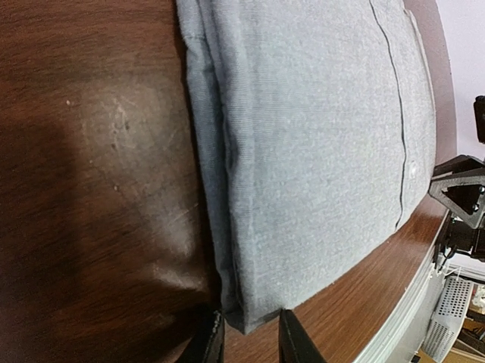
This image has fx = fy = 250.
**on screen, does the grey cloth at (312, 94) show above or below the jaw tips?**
Above.

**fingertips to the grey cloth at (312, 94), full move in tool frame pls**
23 mm right, then 82 mm up, then 37 mm forward.

